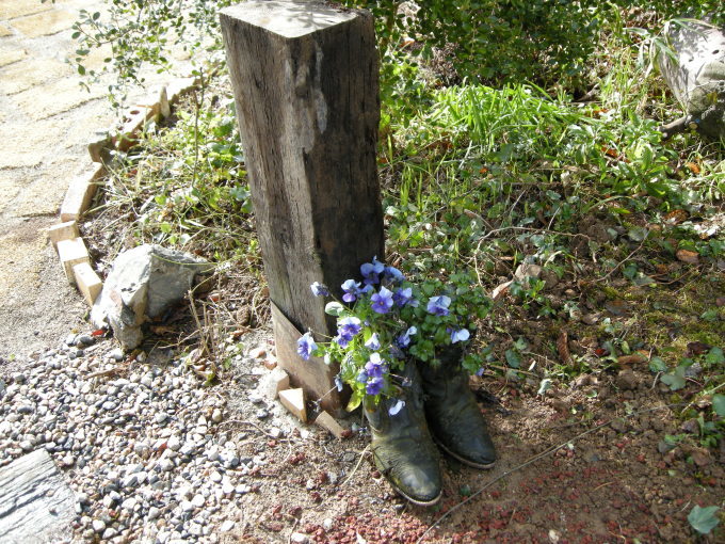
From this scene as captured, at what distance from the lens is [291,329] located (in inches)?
95.0

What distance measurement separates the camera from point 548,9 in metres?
3.13

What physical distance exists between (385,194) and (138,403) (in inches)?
56.8

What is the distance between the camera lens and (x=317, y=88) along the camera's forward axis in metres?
1.77

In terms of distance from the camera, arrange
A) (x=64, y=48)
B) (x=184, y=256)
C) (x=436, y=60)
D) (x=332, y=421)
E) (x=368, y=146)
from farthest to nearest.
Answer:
(x=64, y=48) > (x=436, y=60) > (x=184, y=256) > (x=332, y=421) > (x=368, y=146)

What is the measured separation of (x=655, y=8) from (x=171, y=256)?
286cm

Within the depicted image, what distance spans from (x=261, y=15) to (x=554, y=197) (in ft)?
5.66

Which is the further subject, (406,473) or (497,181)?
(497,181)

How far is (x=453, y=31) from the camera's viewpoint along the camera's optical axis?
2.89 metres

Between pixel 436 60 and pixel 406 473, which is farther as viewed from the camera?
pixel 436 60

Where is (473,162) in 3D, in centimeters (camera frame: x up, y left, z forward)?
(52, -53, 321)

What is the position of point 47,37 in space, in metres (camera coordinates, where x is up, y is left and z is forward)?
(1.85, 2.49, 5.36)

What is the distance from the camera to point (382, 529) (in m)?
2.16

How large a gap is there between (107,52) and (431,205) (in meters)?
3.25

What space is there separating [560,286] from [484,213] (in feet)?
1.69

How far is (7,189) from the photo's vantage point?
3.87 meters

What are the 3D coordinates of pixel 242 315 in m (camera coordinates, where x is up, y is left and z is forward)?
(-0.19, 0.52, 2.93)

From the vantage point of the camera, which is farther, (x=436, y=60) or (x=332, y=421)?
(x=436, y=60)

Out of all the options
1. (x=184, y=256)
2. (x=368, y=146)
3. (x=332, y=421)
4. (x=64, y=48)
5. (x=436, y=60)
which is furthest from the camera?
(x=64, y=48)

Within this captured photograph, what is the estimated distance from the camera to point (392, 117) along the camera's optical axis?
3.43 m

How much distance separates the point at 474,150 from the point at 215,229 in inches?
51.8

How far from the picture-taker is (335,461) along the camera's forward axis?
7.82 ft

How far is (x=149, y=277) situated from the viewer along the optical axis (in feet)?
9.43
